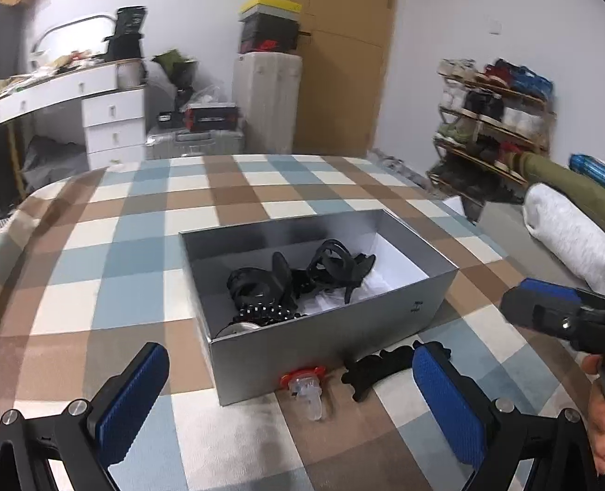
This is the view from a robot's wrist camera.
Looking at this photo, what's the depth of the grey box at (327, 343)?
It's about 159 millimeters away.
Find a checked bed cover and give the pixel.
(103, 273)
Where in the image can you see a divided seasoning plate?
This photo doesn't show any divided seasoning plate.
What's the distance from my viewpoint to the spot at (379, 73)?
Depth: 2026 millimeters.
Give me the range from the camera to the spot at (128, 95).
1111 millimeters.
